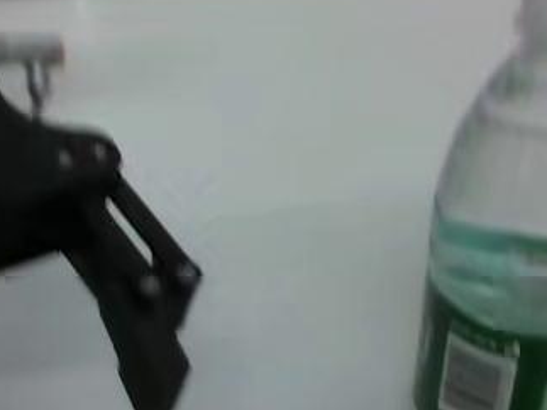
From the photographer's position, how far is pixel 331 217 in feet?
1.510

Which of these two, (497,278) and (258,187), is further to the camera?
(258,187)

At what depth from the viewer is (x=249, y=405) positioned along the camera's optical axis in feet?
1.187

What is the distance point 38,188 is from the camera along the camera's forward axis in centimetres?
23.0

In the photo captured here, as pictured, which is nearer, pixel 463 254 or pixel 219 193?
pixel 463 254

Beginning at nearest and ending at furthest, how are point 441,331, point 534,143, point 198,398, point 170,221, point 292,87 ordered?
point 534,143 < point 441,331 < point 198,398 < point 170,221 < point 292,87

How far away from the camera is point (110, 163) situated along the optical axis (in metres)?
0.246

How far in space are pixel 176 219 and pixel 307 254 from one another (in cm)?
6.3

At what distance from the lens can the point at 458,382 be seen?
11.64 inches

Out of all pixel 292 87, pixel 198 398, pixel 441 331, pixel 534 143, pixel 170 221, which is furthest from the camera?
pixel 292 87

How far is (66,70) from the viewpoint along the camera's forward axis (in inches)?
22.87

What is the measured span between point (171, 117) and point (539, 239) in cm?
30.1

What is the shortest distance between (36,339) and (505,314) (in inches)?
7.57

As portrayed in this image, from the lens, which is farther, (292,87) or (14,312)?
(292,87)

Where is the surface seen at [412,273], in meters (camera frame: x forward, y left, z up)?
(0.427, -0.058, -0.029)

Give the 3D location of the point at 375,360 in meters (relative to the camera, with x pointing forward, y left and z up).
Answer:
(0.383, -0.038, -0.058)

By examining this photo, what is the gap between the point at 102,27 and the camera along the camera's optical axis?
2.061 ft

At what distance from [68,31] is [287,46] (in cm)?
13.4

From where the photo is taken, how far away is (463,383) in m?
0.294

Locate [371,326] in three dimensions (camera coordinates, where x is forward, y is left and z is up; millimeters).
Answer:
(399, -38, -47)

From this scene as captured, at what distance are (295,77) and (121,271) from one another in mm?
352

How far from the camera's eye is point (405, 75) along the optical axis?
0.576 metres

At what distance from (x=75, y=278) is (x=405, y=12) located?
1.027 ft
